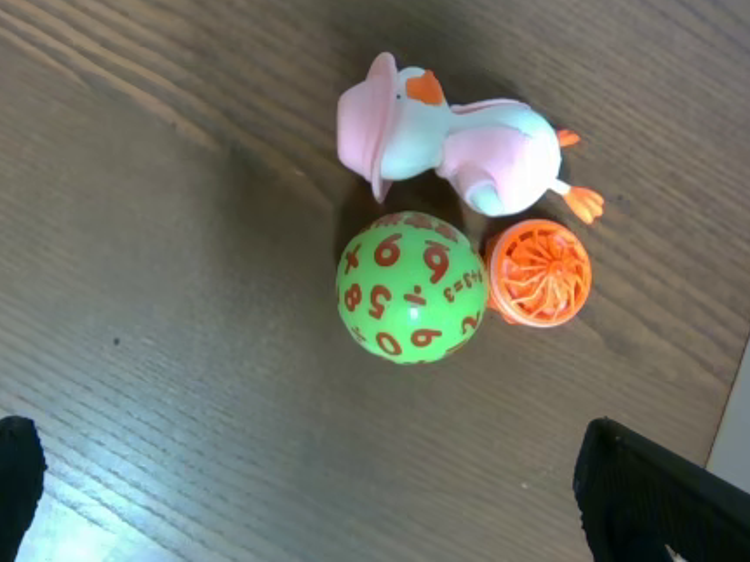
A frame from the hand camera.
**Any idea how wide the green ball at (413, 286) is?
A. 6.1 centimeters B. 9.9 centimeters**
A

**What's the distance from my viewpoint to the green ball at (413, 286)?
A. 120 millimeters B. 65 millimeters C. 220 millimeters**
C

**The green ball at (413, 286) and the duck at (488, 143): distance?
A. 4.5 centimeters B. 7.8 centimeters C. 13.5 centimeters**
B

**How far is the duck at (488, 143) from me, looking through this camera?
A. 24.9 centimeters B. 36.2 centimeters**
A

